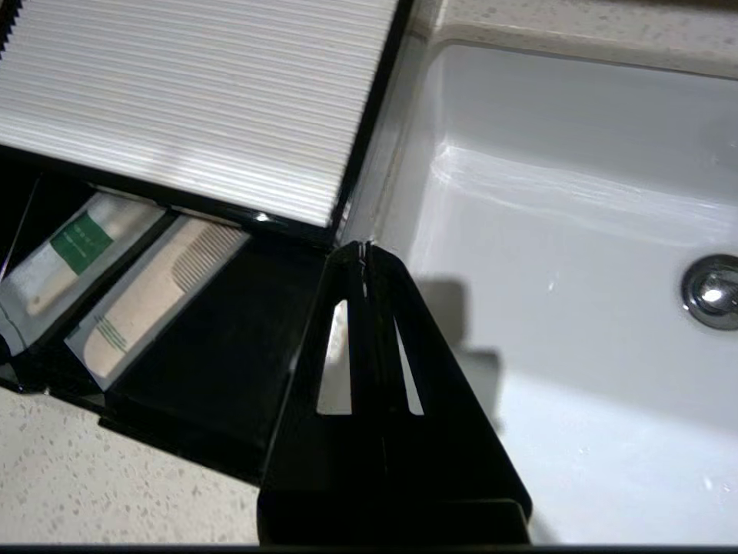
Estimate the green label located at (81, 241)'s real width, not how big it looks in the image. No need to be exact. 3 centimetres or so.
